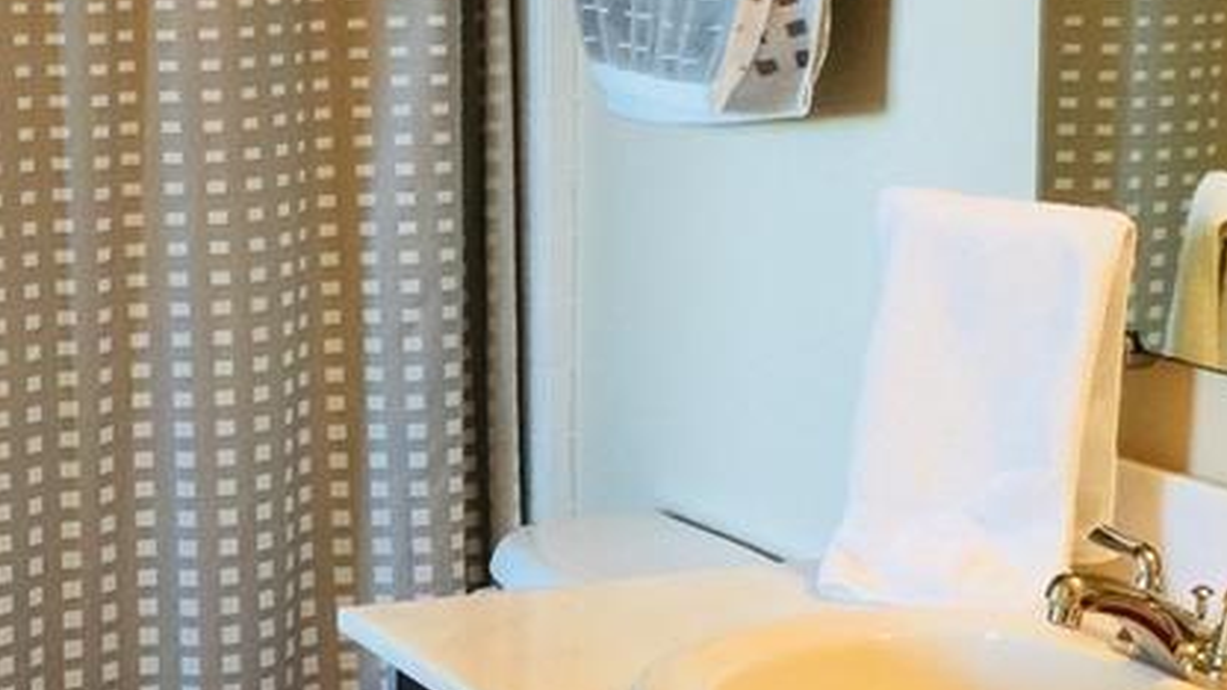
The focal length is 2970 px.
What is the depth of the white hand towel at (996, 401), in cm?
239.7
